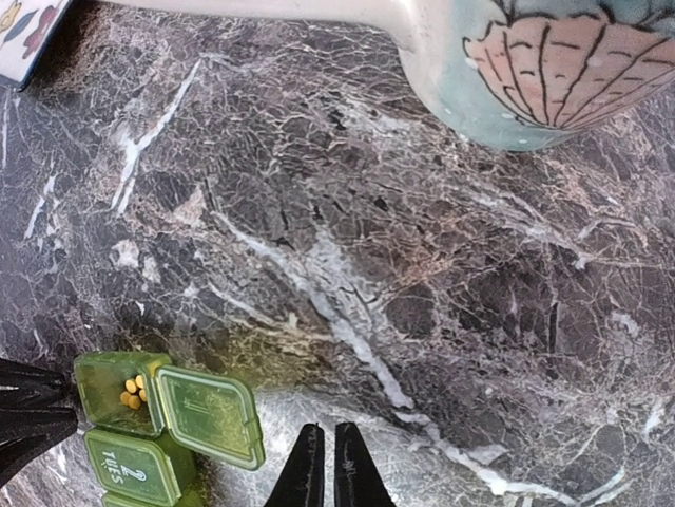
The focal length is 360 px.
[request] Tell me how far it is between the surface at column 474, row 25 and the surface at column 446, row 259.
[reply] The distance separating the surface at column 474, row 25 and the surface at column 446, row 259 is roughly 2.9 in.
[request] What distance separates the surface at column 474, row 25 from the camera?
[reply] The range from the camera to the surface at column 474, row 25 is 2.0 in.
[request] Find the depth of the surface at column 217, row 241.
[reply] In camera coordinates, the surface at column 217, row 241 has a depth of 4.8 in.
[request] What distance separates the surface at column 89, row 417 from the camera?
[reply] From the viewpoint of this photo, the surface at column 89, row 417 is 4.4 in away.
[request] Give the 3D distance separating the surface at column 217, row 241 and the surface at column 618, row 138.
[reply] Between the surface at column 217, row 241 and the surface at column 618, row 138, the distance is 5.9 in.
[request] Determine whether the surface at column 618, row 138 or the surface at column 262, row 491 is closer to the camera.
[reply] Between the surface at column 618, row 138 and the surface at column 262, row 491, the one closer to the camera is the surface at column 618, row 138.
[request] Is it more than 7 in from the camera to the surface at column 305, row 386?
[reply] No.
